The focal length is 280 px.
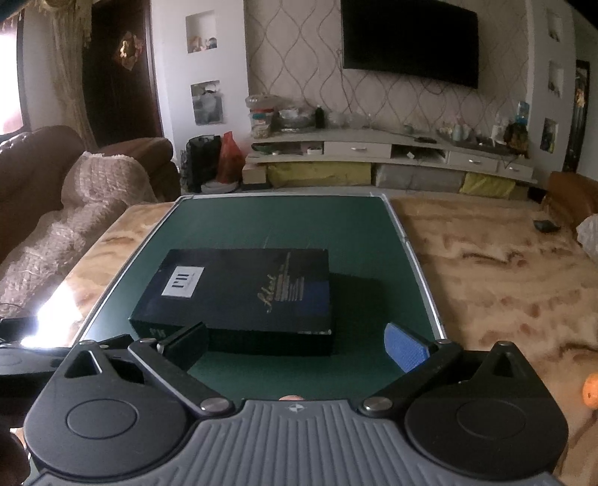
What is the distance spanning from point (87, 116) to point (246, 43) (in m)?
1.469

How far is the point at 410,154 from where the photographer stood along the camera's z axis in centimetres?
167.1

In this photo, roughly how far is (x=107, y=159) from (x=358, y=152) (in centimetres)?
147.0

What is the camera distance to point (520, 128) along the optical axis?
1.562 meters

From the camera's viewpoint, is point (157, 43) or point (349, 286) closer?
point (349, 286)

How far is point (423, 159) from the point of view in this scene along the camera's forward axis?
1.667 meters

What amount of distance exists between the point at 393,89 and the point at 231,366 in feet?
6.693

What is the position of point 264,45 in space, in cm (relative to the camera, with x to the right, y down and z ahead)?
(-22.6, -148.0, 151.9)

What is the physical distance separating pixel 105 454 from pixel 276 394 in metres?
0.277

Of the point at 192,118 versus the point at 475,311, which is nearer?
the point at 475,311

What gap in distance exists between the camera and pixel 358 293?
0.405 m

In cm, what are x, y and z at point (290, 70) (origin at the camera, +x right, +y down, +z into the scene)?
(-3.9, -131.1, 163.3)

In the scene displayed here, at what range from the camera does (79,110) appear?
153.1 centimetres

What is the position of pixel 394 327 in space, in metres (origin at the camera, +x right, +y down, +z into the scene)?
(0.044, 0.031, 0.118)

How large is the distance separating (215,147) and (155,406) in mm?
1986

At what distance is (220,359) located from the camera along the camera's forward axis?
32.2 cm

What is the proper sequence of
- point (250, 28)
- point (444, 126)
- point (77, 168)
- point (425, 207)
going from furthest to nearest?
point (444, 126) → point (250, 28) → point (77, 168) → point (425, 207)

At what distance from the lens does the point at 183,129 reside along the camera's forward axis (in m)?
1.855

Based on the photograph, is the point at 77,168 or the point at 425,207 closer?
the point at 425,207

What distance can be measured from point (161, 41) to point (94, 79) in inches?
31.31

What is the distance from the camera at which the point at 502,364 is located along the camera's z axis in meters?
0.070

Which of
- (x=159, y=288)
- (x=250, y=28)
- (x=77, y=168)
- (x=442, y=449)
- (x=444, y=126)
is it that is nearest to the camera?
(x=442, y=449)

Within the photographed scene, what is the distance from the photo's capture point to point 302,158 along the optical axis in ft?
5.677
